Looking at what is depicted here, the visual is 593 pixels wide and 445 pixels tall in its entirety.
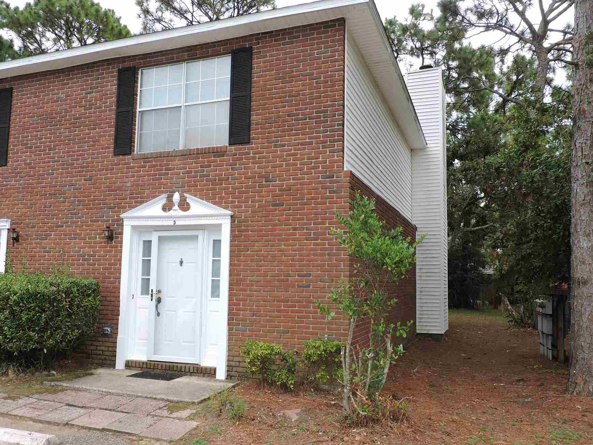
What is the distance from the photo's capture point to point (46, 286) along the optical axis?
262 inches

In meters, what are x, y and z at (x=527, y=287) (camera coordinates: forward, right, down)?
(9.30, 4.57, 1.28)

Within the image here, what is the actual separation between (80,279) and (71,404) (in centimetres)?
222

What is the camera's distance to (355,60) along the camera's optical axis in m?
7.34

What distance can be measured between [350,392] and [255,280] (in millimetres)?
2263

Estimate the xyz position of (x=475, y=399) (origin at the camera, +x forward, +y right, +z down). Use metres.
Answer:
(6.55, 2.51, 2.48)

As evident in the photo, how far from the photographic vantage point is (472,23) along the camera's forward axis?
1631 centimetres

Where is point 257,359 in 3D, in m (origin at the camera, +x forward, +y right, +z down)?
(6.15, -0.52, 1.80)

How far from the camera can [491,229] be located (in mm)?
20031

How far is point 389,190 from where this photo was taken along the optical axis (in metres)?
9.63

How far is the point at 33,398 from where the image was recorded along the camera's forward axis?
5.84 m

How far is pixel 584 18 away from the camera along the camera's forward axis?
7.17 meters

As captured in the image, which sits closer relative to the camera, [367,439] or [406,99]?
[367,439]

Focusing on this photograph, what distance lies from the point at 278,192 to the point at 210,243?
138 cm

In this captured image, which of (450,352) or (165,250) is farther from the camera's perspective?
(450,352)

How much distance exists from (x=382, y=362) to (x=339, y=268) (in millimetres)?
1544

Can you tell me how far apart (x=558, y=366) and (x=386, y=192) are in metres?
4.63

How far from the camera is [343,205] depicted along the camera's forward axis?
6.40 metres

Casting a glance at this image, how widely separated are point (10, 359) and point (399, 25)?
22.2 metres

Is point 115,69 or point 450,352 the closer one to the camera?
point 115,69

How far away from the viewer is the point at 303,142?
265 inches

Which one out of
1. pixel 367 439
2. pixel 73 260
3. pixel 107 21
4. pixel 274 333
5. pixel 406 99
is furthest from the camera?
pixel 107 21

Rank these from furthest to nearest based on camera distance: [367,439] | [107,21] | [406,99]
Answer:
[107,21] > [406,99] > [367,439]
